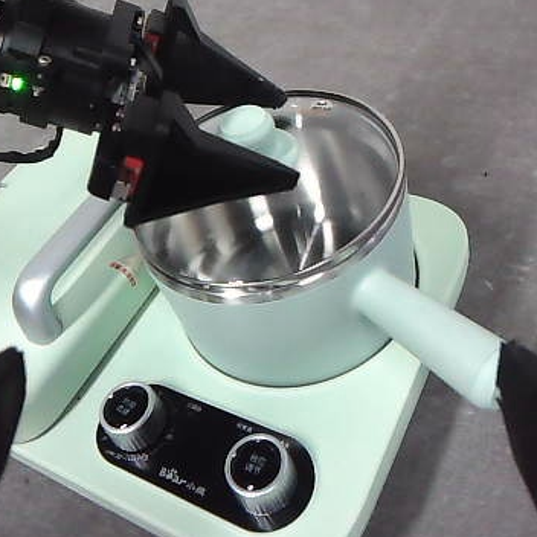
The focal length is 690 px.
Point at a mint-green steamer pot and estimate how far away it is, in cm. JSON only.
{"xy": [287, 287], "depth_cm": 33.1}
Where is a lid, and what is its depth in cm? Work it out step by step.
Location: (345, 165)
Endpoints: (139, 240), (401, 152)
Apparent span = √((401 − 139)² + (240 − 152)²) = 276 px
Real span ≈ 15.2 cm
Distance from the camera = focal length × real span / apparent span = 690 × 15.2 / 276 = 38.0 cm
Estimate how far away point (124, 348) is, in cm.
43.7
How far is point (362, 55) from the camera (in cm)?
69.9
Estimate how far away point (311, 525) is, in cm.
33.2
